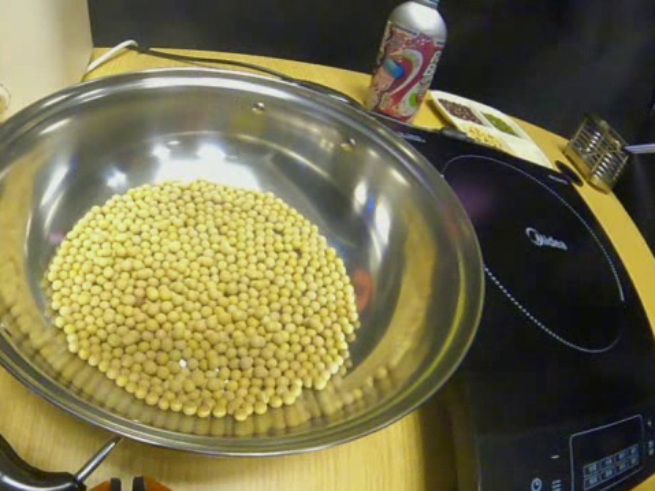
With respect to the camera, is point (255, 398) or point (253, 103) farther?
point (253, 103)

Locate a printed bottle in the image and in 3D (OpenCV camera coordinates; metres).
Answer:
[405,54], at (0.101, -0.218, 0.413)

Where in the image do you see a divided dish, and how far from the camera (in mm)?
(477, 115), 548 mm

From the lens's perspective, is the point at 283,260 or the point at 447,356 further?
the point at 283,260

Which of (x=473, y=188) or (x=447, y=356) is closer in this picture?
(x=447, y=356)

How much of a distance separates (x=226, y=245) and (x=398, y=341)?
0.11 meters

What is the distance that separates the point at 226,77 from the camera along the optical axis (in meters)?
0.27

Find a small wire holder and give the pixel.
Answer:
(596, 151)

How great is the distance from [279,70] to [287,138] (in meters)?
0.29

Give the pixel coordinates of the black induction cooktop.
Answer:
(553, 350)

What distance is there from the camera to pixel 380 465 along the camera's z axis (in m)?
0.20

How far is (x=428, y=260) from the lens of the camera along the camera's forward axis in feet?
0.77

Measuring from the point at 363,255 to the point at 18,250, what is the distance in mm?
195

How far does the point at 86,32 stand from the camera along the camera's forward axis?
1.273ft

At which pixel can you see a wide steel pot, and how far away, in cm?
[416, 215], 25.5 cm

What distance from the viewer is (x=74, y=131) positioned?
0.22m

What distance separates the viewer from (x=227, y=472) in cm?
17.0

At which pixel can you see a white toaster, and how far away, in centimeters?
[0,37], 23.4 centimeters

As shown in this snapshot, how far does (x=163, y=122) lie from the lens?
0.26 meters

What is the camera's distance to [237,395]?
0.18 metres

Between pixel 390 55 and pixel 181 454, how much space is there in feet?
1.45

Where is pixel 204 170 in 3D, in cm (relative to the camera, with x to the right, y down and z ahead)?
(-7.8, -5.7, 27.8)

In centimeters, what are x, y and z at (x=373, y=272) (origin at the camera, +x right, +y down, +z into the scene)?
(2.8, 1.7, 25.8)
